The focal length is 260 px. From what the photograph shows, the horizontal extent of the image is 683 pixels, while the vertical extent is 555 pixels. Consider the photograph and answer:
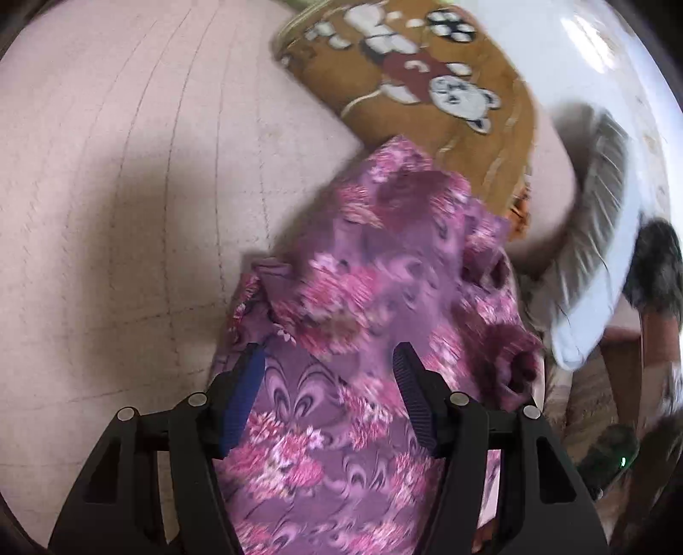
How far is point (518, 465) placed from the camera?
4.6cm

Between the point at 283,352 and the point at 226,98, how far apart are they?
0.681 feet

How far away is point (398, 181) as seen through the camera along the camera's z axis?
0.219m

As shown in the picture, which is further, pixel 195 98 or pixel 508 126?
pixel 508 126

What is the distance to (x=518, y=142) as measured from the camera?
258 millimetres

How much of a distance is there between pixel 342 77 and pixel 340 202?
0.156m

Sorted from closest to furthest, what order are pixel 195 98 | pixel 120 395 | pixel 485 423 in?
pixel 485 423, pixel 120 395, pixel 195 98

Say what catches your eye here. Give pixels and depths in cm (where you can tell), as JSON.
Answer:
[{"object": "grey fringed pillow", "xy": [598, 239]}, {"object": "purple floral garment", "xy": [384, 299]}, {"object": "pale pink bed cover", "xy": [128, 192], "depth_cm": 11.9}, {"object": "brown teddy-bear cushion", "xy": [427, 86], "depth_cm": 23.7}]

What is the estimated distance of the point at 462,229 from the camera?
0.242 metres

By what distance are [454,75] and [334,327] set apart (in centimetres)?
34.3

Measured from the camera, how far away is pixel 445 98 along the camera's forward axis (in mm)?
241

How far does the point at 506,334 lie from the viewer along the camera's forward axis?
0.239 metres

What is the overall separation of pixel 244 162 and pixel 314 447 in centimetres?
20.1

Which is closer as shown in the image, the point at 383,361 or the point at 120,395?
the point at 120,395

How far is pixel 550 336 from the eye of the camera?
35.0cm

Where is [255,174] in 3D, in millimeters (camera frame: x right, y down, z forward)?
(-54, -76, 174)

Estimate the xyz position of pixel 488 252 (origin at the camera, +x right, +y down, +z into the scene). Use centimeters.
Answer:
(17.7, -3.0, 25.5)

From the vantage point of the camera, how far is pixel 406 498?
17.2 centimetres
